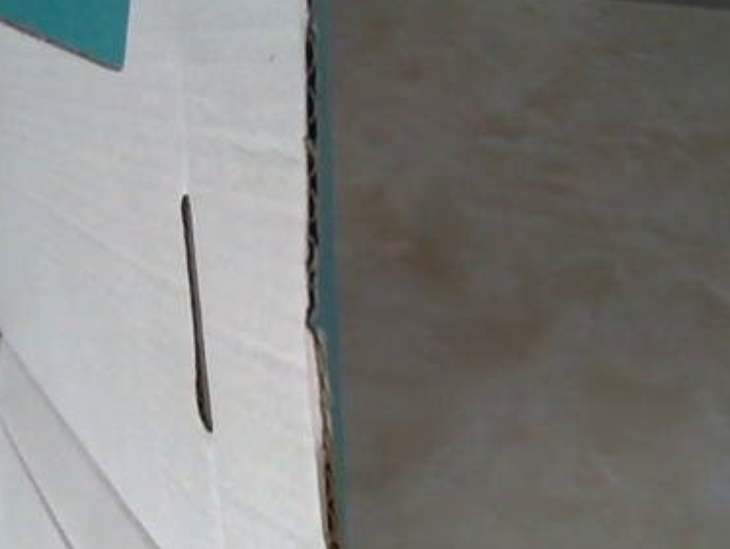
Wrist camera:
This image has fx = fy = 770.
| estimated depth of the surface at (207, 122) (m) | 0.112 |
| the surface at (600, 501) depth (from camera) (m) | 0.363 |
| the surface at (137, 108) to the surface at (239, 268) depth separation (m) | 0.023 |
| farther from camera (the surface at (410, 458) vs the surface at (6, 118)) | surface at (410, 458) |
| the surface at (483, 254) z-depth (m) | 0.432 |
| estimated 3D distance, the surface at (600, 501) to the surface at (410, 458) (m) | 0.091 |
